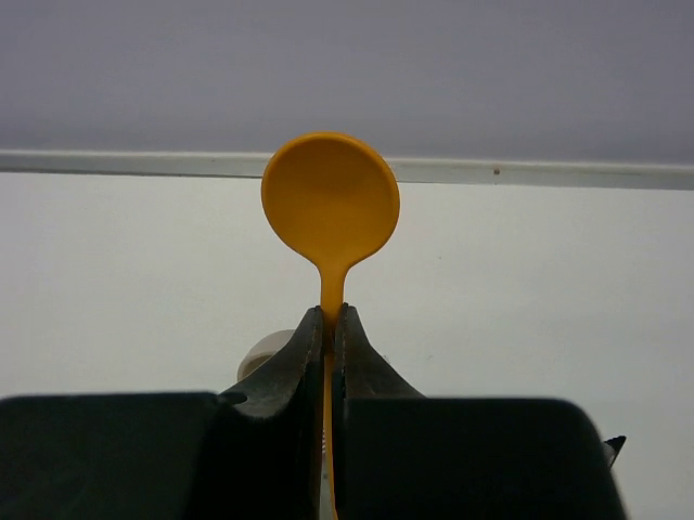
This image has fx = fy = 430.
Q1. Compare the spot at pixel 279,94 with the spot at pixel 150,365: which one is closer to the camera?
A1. the spot at pixel 150,365

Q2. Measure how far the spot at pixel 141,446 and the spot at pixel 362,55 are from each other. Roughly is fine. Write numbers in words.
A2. three hundred ninety-seven millimetres

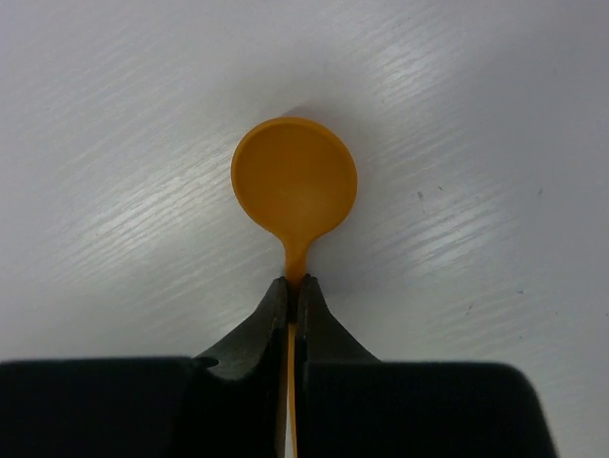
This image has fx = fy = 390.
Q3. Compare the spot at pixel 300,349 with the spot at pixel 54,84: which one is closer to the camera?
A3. the spot at pixel 300,349

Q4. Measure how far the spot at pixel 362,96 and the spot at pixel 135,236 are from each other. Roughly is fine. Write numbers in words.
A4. ninety-eight millimetres

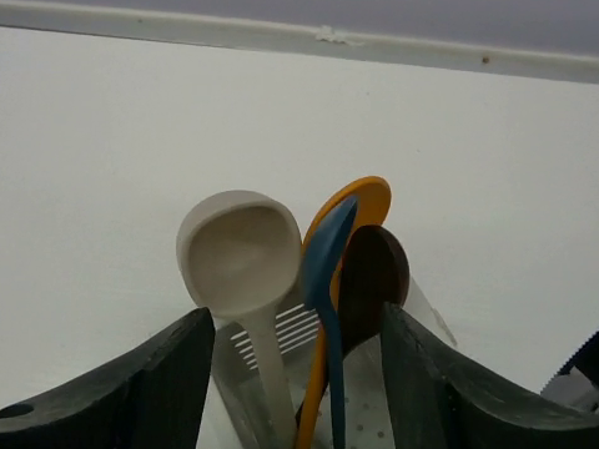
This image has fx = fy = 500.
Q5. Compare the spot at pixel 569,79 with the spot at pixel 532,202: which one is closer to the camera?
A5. the spot at pixel 532,202

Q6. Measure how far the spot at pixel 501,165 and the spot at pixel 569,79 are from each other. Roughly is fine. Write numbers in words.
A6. one hundred twenty-two millimetres

